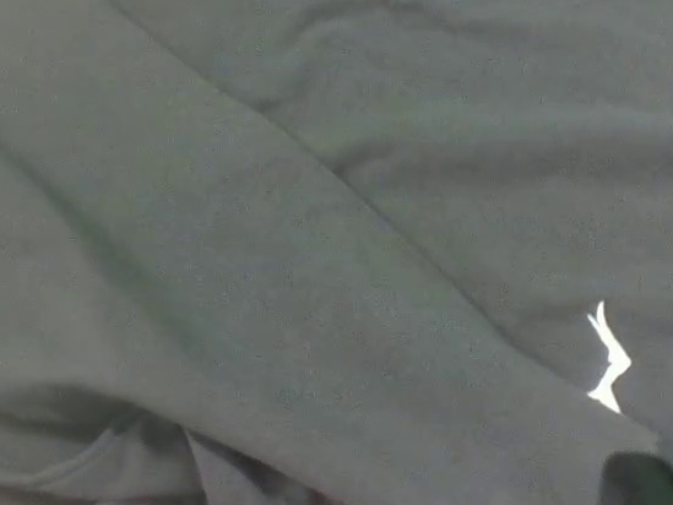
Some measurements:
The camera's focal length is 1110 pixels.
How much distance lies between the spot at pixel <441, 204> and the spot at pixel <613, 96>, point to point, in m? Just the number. 0.070
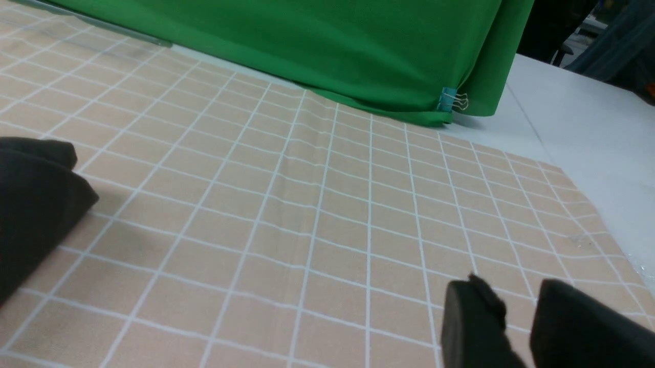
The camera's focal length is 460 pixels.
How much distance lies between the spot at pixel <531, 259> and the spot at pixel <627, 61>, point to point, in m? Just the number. 1.251
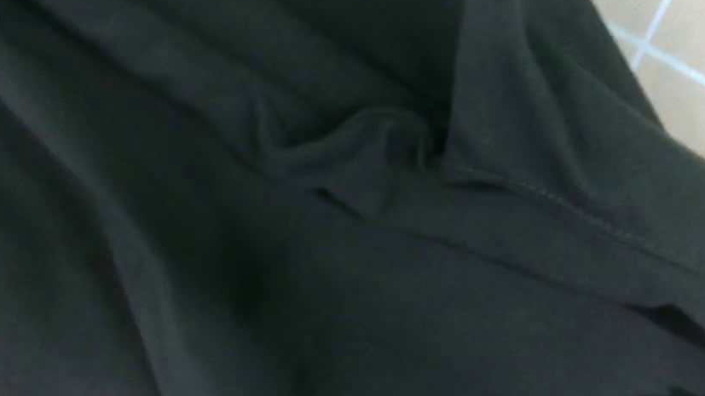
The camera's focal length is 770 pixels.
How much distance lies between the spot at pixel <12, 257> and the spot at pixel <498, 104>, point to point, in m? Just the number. 0.144
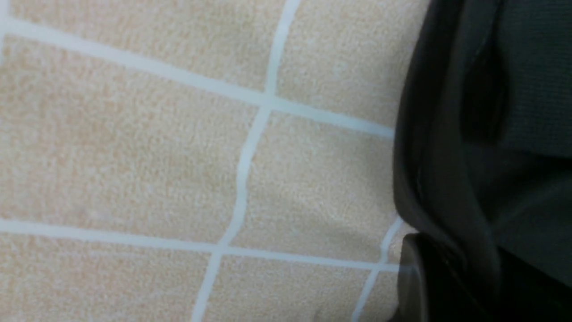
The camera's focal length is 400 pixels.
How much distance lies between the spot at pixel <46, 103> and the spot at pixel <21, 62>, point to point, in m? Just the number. 0.008
